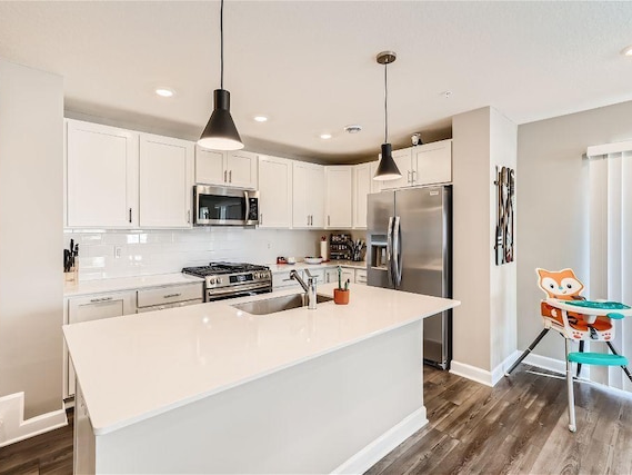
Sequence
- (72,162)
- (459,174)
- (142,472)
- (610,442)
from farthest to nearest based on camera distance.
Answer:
(459,174) > (72,162) > (610,442) > (142,472)

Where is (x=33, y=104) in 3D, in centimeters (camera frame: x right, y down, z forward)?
(-194, -92, 223)

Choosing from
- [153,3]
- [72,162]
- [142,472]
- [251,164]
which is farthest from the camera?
[251,164]

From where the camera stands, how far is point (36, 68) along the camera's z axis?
2.21 m

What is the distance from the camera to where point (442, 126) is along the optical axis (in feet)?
11.5

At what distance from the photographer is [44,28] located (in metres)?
1.78

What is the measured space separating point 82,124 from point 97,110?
306 mm

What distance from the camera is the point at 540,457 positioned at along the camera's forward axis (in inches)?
81.2

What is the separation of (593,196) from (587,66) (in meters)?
1.29

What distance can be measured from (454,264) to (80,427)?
3.10 m

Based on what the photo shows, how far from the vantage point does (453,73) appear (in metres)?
2.33

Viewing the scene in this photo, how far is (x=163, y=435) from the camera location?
122 cm

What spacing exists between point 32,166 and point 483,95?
11.2 feet

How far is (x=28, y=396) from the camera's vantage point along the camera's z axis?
88.4 inches

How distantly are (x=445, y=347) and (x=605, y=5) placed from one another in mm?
2805

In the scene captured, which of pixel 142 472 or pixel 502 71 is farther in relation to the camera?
pixel 502 71

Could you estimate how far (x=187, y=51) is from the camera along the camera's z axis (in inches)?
79.3

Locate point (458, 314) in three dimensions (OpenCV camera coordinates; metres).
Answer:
(1.40, 0.76, 3.25)

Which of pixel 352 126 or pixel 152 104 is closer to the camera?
pixel 152 104

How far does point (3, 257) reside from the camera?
6.98ft

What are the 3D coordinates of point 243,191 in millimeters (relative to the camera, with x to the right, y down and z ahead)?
(-842, -532, 3812)

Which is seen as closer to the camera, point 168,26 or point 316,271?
point 168,26

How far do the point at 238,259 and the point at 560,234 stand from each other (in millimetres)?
3562
